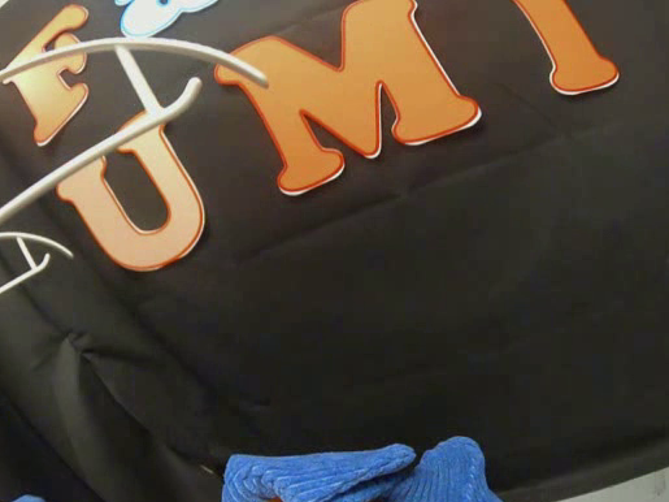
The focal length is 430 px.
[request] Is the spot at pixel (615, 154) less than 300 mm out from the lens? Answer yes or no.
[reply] No.
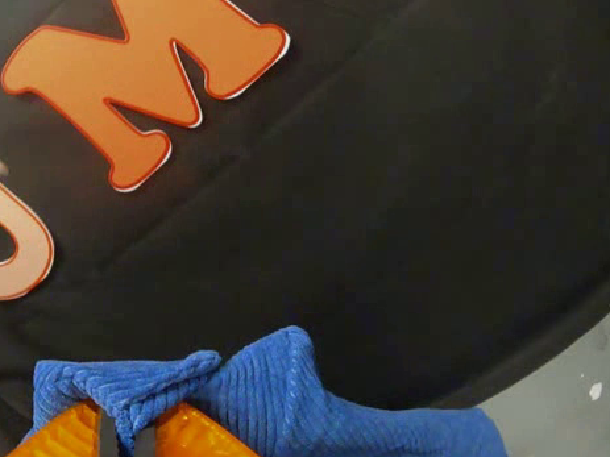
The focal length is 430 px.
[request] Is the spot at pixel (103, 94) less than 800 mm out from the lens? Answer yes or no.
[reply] Yes.
